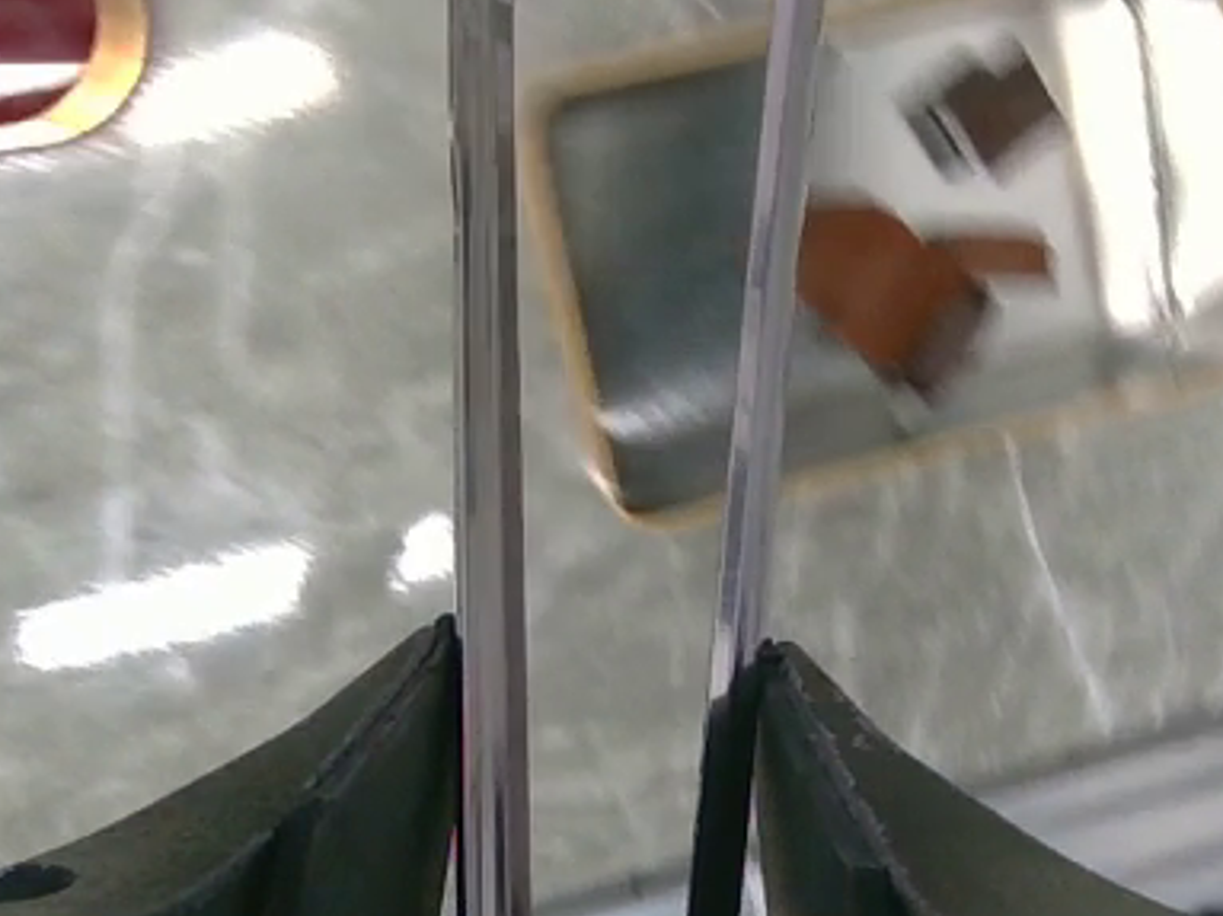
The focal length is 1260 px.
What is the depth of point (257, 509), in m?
0.356
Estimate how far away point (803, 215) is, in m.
0.360
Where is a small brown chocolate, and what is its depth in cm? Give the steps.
Pixel: (978, 113)
Endpoints: (930, 152), (1037, 72)
Span in pixels = sqrt((1037 - 930)^2 + (152 - 72)^2) = 134 px
Physical span ≈ 3.6 cm
Distance from the camera = focal length * physical span / span in pixels = 1260 * 3.6 / 134 = 33.9 cm
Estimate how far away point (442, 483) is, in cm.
36.4
